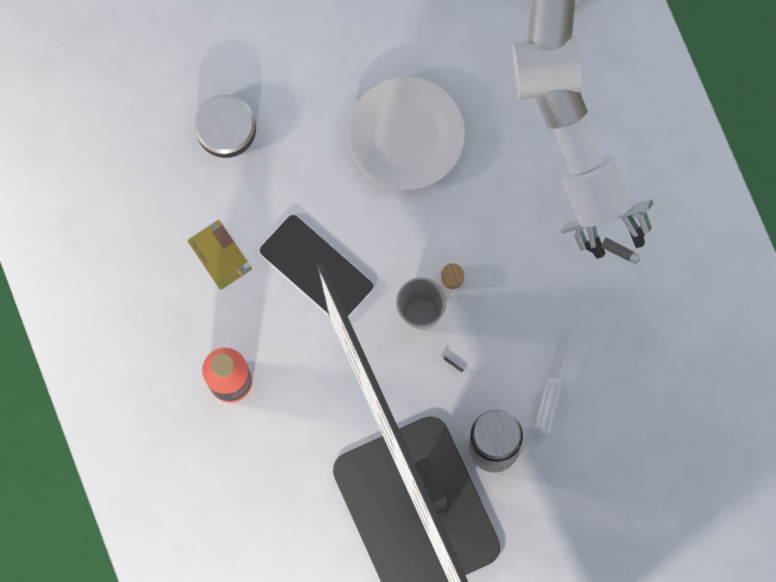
measured distance the cylinder @ (452, 276) to the can @ (225, 126) ... 0.38 metres
the bottle @ (227, 374) z distance from camera ... 3.17 metres
the can @ (225, 126) depth ... 3.34 metres
